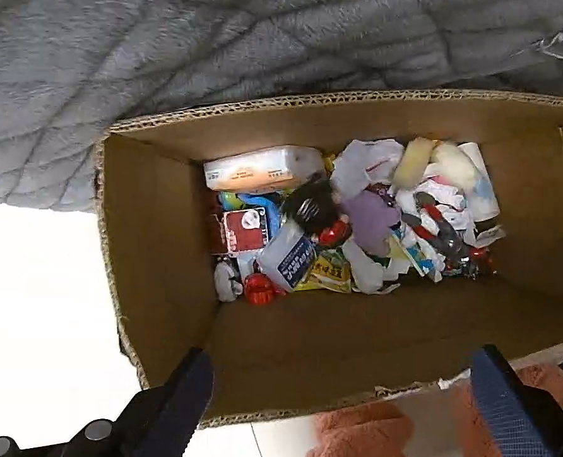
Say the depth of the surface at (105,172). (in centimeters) I'd say 20.8 cm.
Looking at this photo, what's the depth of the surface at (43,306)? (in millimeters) 603 mm from the camera.
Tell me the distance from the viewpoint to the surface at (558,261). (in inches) I'd say 12.8 in.
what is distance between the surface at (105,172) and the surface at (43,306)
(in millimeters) Around 546 mm, point to point.
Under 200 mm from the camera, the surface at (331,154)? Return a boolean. False
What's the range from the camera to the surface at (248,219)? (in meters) Around 0.457 m.
